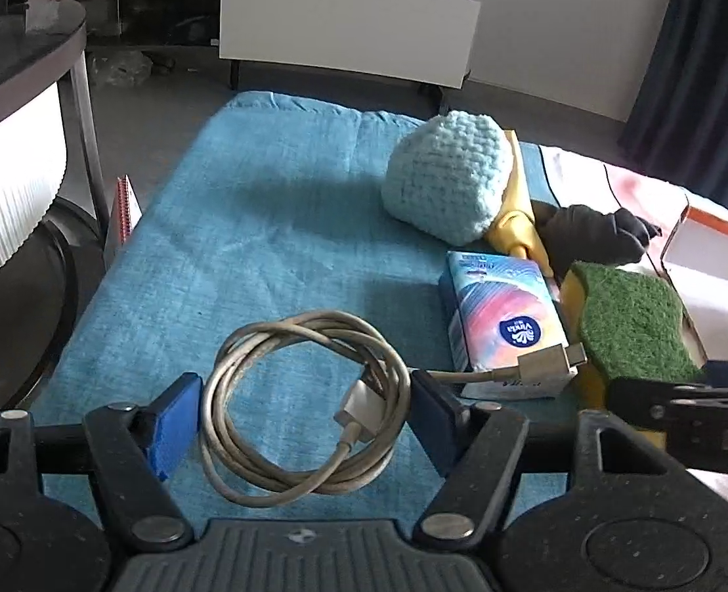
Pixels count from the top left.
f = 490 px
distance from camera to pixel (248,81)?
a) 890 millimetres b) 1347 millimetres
b
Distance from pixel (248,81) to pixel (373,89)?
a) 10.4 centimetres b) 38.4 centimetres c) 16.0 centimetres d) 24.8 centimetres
b
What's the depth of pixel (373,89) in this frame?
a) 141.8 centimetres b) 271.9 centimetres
a
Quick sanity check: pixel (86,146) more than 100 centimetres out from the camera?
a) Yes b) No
b
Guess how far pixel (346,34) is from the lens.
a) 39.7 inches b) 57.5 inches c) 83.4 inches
a
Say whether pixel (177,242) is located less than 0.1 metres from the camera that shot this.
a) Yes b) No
b
